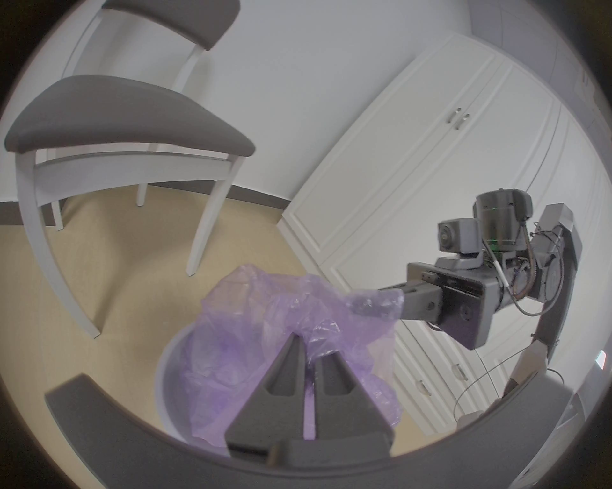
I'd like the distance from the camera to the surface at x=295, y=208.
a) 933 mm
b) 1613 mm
a)
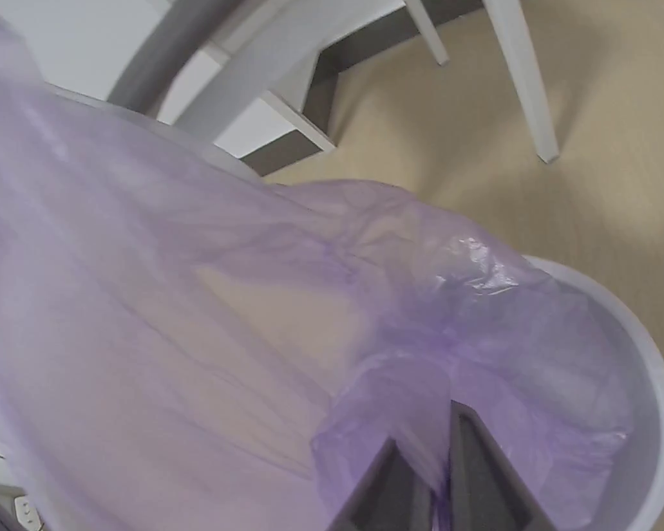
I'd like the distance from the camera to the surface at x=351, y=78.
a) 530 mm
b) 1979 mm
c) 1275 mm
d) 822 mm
d)
